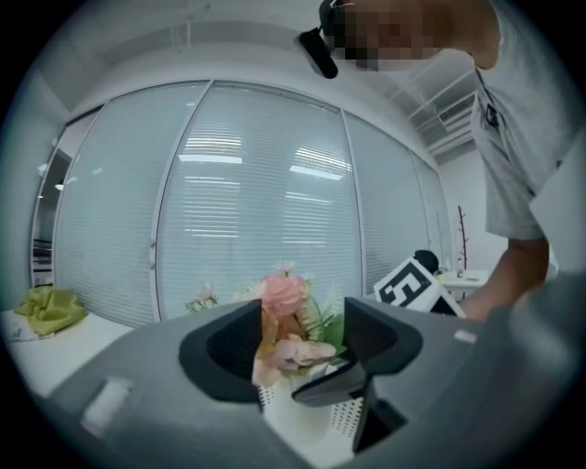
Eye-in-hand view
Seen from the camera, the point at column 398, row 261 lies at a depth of 99 centimetres.
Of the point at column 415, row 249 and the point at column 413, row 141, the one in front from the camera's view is the point at column 415, row 249.
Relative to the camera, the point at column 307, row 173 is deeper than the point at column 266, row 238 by 13 centimetres.
